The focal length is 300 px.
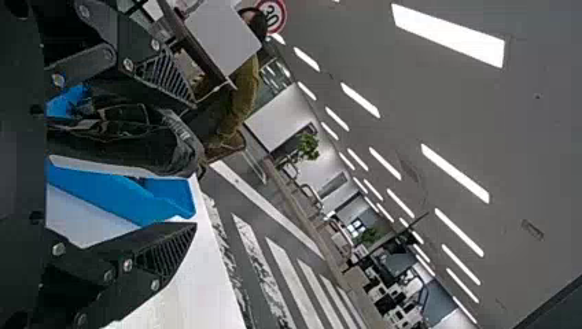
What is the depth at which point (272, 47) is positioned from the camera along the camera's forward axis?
7.587 meters

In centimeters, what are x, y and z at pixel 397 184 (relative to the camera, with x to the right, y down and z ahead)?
(247.0, 51.7, 723.5)

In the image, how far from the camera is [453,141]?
3965 millimetres

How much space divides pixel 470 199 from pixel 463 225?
3.903ft

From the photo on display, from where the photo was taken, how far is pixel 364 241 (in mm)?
7544

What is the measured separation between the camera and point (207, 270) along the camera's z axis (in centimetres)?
54.1

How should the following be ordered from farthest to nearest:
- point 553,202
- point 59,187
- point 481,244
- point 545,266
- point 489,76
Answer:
point 481,244
point 545,266
point 553,202
point 489,76
point 59,187

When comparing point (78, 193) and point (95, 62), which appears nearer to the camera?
point (95, 62)

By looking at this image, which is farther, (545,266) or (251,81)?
(545,266)

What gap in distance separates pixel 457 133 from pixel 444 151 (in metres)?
0.682

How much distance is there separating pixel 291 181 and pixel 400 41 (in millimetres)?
4548

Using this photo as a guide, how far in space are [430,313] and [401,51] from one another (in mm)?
6788

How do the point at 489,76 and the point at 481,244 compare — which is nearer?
the point at 489,76

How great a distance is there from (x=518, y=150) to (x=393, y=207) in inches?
194.04

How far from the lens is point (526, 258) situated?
426.0cm

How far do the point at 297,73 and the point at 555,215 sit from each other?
20.218 ft

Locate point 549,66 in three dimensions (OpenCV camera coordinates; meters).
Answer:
(1.812, -0.692, 2.110)

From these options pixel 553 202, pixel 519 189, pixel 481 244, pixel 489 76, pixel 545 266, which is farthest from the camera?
pixel 481 244

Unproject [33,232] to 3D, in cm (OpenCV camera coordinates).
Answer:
(-8.3, 2.2, 9.4)

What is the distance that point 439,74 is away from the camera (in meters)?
3.318

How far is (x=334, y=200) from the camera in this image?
26.634ft

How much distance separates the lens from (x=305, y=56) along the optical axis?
721.7 cm

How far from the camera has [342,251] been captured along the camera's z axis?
7.408 meters
